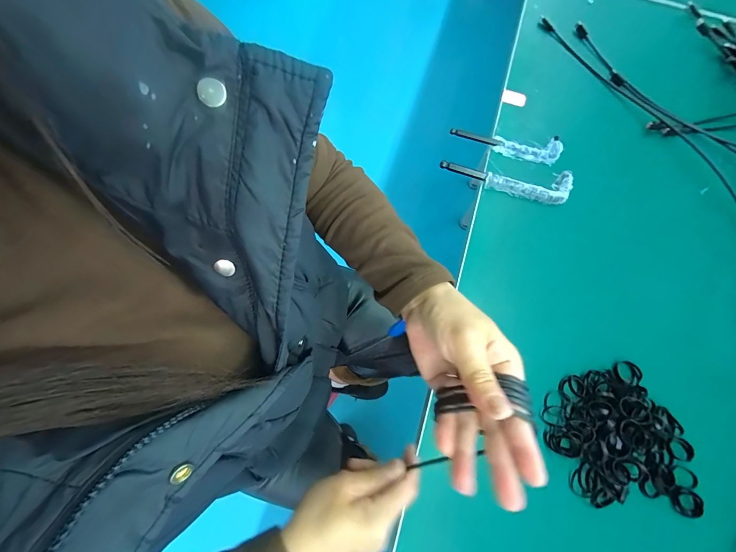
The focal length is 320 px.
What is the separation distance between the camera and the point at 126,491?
0.148 meters

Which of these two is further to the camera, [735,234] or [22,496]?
[735,234]

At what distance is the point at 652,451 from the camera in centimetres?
33.7

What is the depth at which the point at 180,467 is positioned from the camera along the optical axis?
16.5 centimetres

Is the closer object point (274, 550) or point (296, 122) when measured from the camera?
point (296, 122)

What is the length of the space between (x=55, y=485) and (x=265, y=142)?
0.557 feet

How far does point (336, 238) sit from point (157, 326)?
200 millimetres

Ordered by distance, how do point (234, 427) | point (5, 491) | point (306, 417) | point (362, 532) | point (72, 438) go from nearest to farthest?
point (5, 491) < point (72, 438) < point (234, 427) < point (362, 532) < point (306, 417)

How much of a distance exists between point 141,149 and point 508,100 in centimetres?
52.2

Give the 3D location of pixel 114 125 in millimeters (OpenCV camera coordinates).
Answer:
(-90, -53, 113)

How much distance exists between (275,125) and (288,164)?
0.016 m

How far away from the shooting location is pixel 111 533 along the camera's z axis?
0.467 feet

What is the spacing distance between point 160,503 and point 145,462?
2.4 centimetres

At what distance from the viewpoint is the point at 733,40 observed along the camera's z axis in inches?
20.58

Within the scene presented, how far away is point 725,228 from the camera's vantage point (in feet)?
1.465

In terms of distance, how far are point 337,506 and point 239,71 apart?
303mm

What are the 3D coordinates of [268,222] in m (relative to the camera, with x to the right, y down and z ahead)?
(-0.045, -0.024, 0.144)

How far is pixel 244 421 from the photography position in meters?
0.193

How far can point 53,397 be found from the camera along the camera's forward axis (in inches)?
5.74

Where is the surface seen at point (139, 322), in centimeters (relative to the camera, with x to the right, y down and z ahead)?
(-11.8, 2.4, 16.5)

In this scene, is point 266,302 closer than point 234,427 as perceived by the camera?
Yes

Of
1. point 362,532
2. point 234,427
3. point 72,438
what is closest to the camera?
point 72,438

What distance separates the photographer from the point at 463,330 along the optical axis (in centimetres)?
22.9
